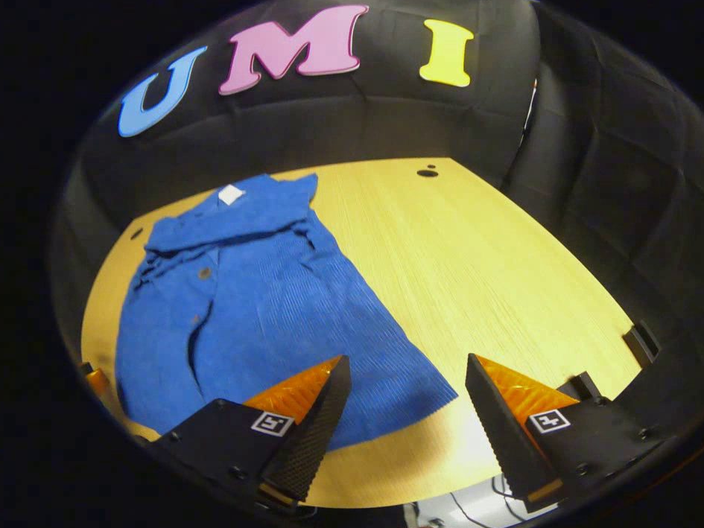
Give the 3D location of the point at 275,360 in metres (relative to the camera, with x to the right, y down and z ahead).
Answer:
(-0.083, 0.109, 0.219)

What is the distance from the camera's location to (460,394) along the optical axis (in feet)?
0.58

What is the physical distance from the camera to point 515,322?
22.2cm

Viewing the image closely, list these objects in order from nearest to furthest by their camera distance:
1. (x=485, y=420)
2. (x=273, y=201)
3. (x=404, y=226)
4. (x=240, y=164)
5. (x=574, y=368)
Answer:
1. (x=485, y=420)
2. (x=574, y=368)
3. (x=404, y=226)
4. (x=273, y=201)
5. (x=240, y=164)

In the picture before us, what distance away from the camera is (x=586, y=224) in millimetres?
491

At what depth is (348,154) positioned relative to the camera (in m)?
0.65

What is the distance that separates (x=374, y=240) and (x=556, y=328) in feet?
0.99

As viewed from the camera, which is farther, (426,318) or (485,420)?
(426,318)

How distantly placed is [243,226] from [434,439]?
0.44 meters

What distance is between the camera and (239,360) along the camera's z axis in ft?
0.71

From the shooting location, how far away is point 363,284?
28.3cm

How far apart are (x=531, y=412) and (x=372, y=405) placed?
0.15 m

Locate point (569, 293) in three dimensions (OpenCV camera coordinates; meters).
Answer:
(0.307, 0.048, 0.234)

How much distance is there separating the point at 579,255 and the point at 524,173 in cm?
41.5

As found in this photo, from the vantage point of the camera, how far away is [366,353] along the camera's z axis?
0.22 metres

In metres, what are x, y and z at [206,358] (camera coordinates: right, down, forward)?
(-0.175, 0.117, 0.218)

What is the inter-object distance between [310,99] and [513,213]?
0.60 metres

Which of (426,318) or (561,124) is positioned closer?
(426,318)

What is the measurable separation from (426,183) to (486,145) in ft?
1.31

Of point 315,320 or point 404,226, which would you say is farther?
point 404,226

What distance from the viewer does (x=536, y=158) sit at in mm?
603

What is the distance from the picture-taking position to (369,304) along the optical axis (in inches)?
10.26

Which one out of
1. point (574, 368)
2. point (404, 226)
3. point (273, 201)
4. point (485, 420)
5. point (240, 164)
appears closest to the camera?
point (485, 420)
